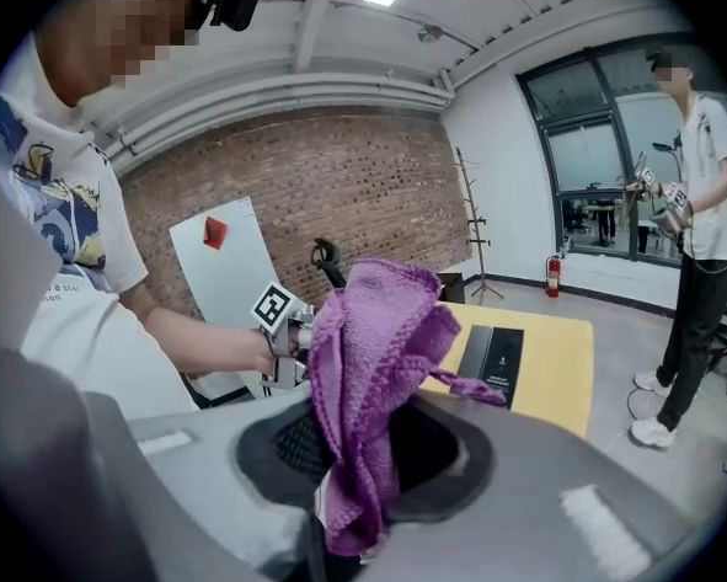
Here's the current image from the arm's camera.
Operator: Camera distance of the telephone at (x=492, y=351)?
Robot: 328 mm
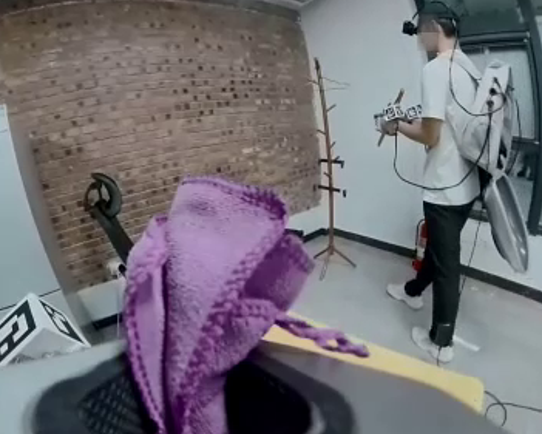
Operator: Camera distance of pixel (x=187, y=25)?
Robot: 1456 mm
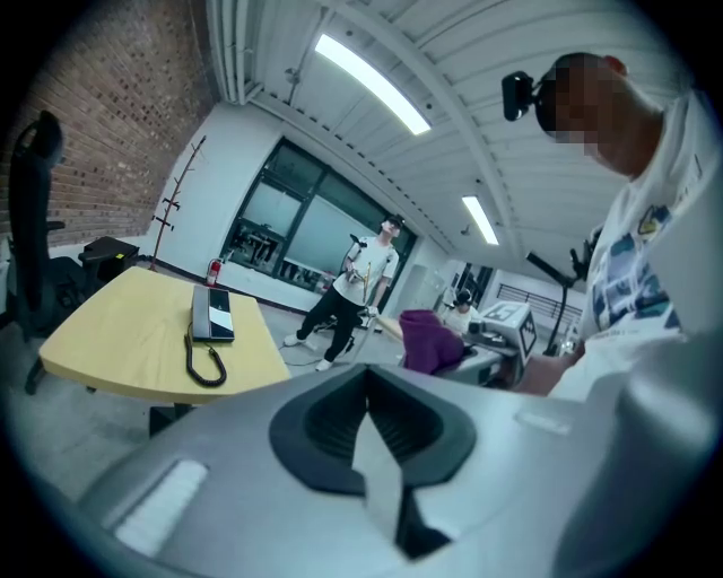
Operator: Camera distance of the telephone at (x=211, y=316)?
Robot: 384 mm
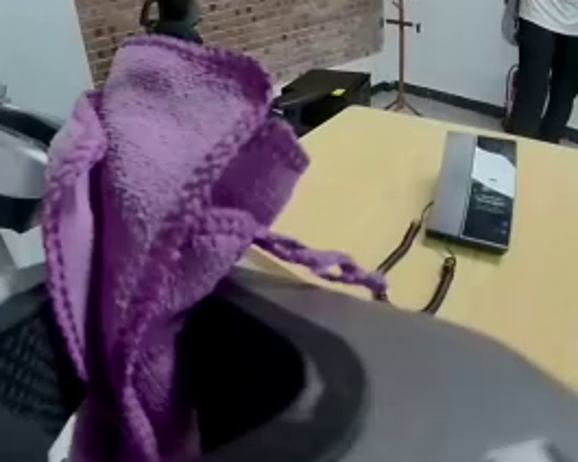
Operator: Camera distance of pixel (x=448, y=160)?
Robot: 562 mm
